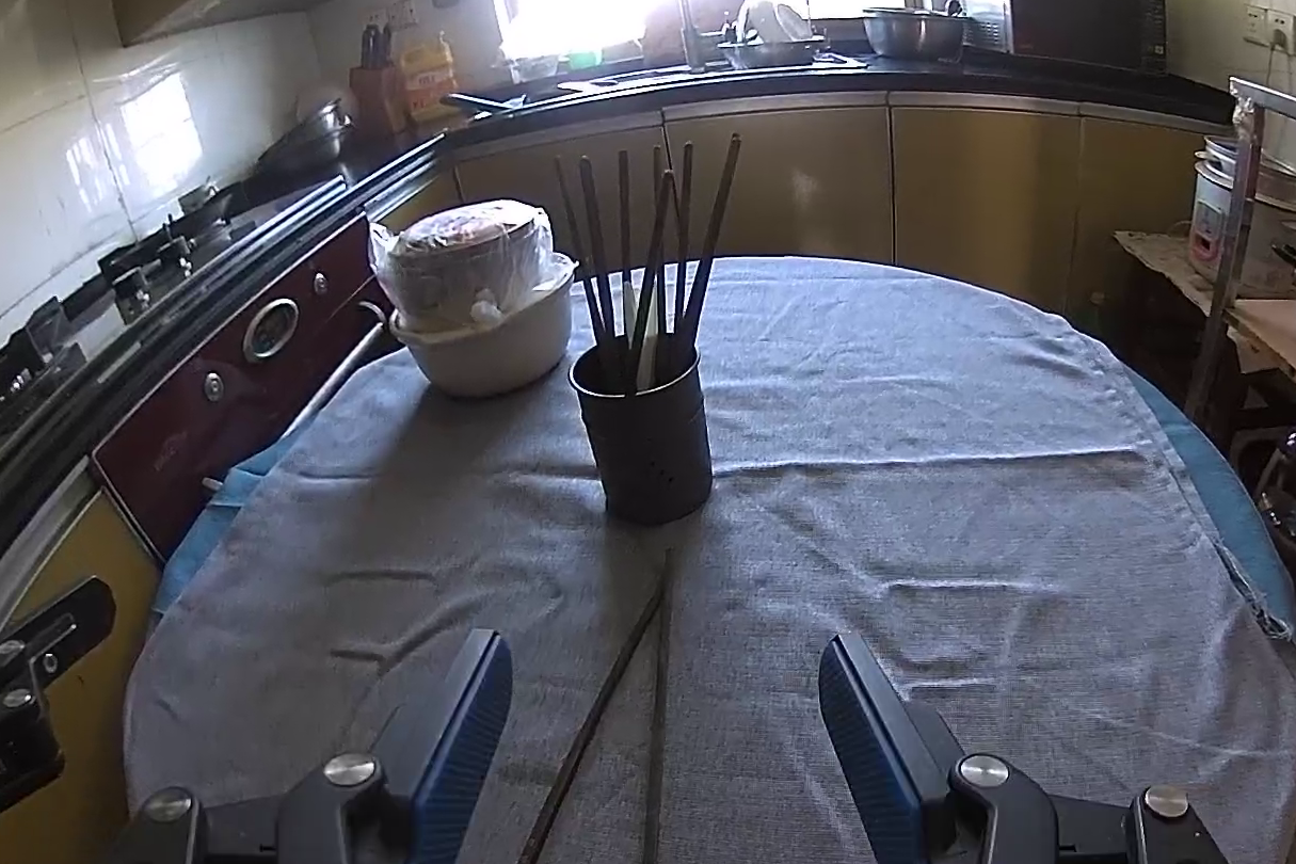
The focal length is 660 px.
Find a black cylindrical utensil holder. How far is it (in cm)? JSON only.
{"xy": [650, 436], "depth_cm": 38.9}
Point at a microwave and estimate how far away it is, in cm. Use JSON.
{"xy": [1029, 9], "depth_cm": 96.8}
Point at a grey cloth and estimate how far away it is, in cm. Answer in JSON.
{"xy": [941, 475], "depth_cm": 42.2}
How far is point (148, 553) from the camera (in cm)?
46.8
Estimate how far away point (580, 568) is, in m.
0.412
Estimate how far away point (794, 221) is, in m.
1.195
